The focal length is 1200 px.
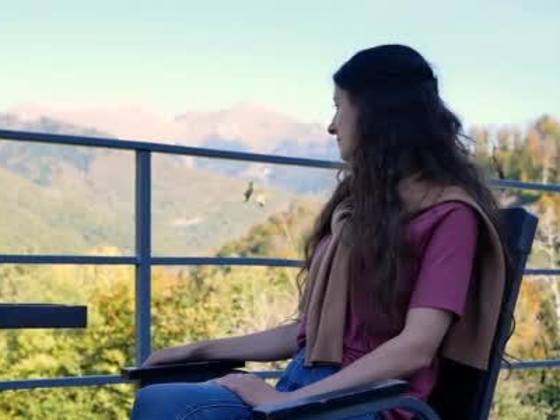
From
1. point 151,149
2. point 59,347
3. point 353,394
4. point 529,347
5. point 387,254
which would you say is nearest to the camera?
point 353,394

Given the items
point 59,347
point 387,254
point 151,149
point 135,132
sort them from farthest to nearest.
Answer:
point 135,132
point 59,347
point 151,149
point 387,254

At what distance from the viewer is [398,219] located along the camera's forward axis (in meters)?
1.92

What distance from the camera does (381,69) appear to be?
2.00 meters

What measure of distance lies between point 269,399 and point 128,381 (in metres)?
0.39

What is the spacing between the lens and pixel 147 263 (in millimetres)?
2981

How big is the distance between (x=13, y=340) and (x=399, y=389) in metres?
15.5

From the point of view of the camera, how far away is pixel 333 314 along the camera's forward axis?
75.7 inches

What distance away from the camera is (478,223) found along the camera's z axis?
1.93 m

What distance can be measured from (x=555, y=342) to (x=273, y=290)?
6971 mm

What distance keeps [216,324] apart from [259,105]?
1664 inches

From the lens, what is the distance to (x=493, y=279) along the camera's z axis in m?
1.93

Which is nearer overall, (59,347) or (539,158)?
(59,347)

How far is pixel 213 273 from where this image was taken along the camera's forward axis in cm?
1646

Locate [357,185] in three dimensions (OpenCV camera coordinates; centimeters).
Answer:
(13, -4, 199)

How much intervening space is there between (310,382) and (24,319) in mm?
541

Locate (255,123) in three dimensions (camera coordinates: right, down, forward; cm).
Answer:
(-108, -378, 5280)

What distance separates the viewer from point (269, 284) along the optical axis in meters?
16.2

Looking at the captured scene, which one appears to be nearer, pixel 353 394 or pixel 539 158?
pixel 353 394

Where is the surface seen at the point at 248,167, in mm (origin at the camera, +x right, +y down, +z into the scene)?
(-1105, -1497, 42156)

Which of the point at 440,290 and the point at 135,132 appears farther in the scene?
the point at 135,132

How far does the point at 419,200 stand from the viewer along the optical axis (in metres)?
1.95

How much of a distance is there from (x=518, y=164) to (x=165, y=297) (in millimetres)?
19298
